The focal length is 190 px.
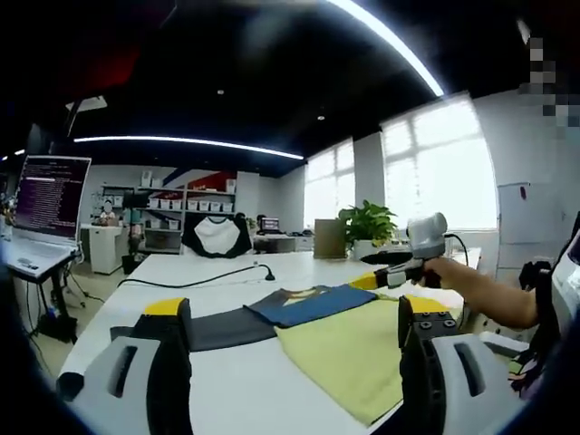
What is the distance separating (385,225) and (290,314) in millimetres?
862

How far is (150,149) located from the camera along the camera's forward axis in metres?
3.71

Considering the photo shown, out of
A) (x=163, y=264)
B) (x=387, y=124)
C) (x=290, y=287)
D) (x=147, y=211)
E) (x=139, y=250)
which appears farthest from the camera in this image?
(x=147, y=211)

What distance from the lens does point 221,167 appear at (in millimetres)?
5108

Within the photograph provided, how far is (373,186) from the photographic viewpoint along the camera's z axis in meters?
2.92

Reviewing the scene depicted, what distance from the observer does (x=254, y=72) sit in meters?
1.84

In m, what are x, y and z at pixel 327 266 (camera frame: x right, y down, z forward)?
(0.157, 0.263, 0.939)

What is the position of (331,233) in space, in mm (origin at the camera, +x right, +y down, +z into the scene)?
(218, 115, 1191)

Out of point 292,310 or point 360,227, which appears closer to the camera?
point 292,310

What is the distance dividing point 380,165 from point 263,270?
106.49 inches

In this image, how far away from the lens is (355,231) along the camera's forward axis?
1.08m

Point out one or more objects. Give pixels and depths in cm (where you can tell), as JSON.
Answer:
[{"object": "dark grey sheet", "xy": [217, 326], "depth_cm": 30.2}, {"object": "white table", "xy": [236, 381]}]

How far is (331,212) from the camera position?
3919 mm

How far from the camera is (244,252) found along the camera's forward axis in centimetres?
122.3

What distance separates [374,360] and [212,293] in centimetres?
45.2

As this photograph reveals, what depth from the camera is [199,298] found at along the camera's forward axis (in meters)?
0.43

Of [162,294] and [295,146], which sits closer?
[162,294]

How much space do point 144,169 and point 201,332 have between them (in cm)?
574.3
